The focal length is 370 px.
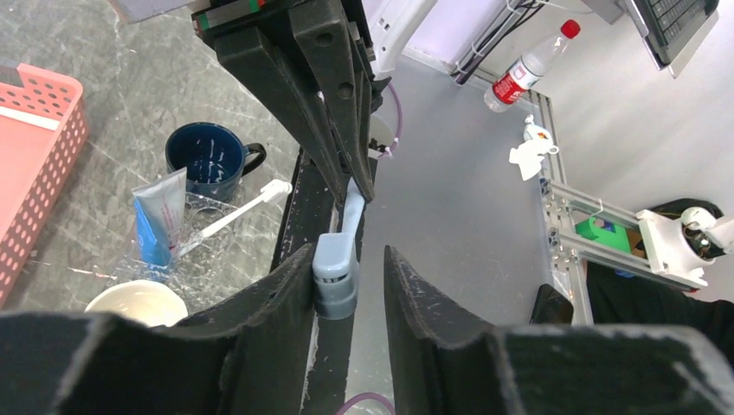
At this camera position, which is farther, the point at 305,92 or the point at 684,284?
the point at 684,284

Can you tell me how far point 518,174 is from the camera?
791 millimetres

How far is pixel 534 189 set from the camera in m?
0.791

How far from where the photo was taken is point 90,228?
440mm

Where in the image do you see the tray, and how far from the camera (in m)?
(221,260), 0.483 m

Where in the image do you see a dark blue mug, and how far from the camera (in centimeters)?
(206, 155), 50.1 centimeters

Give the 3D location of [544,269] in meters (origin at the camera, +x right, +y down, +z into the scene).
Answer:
(0.334, 0.112, 0.699)

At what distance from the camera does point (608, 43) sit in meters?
0.911

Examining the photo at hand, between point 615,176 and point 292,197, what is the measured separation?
131.4cm

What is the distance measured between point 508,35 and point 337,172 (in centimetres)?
75.4

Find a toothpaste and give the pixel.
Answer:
(157, 220)

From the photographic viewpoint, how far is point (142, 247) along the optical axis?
1.155 ft

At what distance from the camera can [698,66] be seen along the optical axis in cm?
96.7

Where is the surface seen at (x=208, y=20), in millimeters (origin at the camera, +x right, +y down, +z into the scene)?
(-65, -79, 153)

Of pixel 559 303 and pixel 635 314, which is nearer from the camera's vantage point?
pixel 559 303

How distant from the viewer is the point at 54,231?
0.425 meters

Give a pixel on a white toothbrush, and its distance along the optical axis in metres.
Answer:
[227,219], 0.417 metres

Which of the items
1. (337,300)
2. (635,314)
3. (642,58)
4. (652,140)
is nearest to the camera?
(337,300)

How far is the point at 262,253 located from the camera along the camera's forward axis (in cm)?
50.8

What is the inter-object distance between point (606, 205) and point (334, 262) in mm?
891

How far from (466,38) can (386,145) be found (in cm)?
33.9
